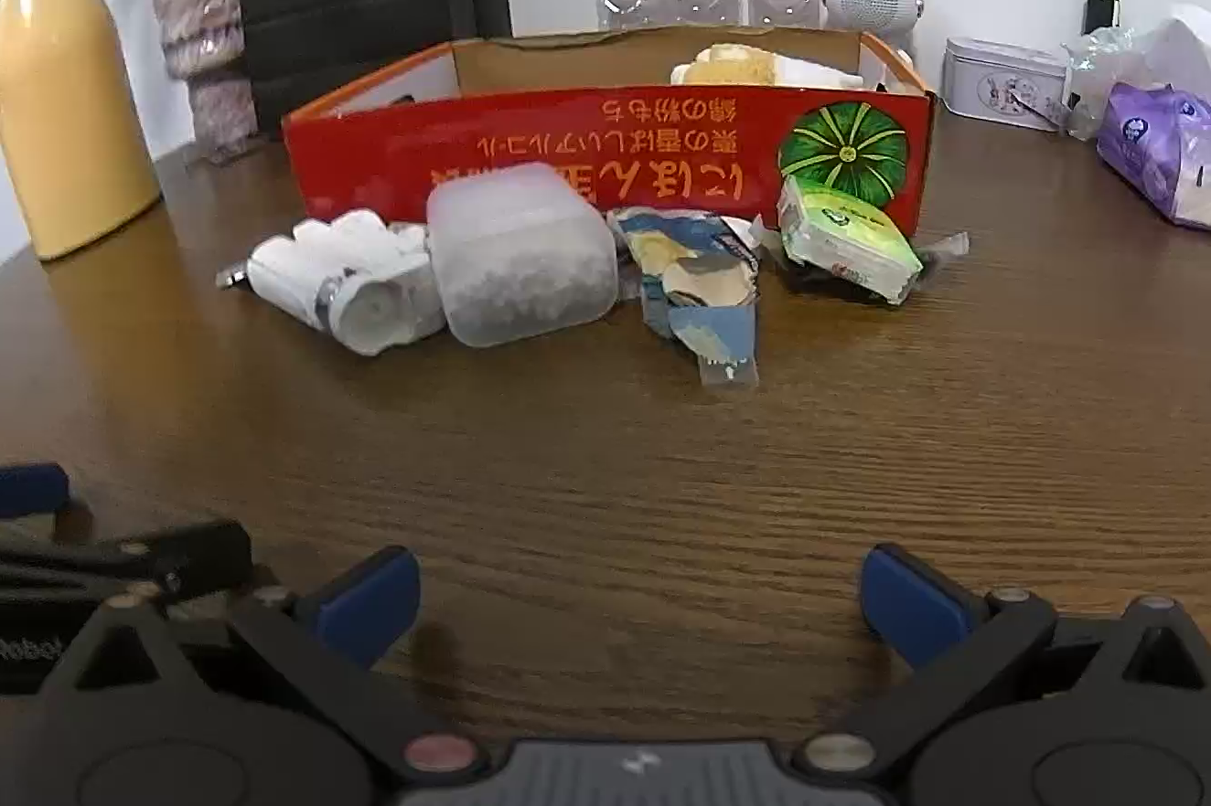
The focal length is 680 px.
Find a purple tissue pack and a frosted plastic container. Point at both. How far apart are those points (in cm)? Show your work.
Purple tissue pack: pixel (1203, 170), depth ≈ 29.7 cm
Frosted plastic container: pixel (522, 252), depth ≈ 23.0 cm
Offset in the image plane ≈ 39.6 cm
Depth offset = 29.7 − 23.0 = 6.7 cm
Total distance = √(offset in the image plane² + depth offset²) = √(39.6² + 6.7²) = 40.2 cm
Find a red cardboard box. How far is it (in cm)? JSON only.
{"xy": [588, 103], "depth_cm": 28.0}
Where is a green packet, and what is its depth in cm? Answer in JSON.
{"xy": [827, 228], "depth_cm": 23.4}
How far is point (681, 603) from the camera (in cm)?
15.4
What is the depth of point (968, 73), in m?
0.476
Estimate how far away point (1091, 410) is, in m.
0.197
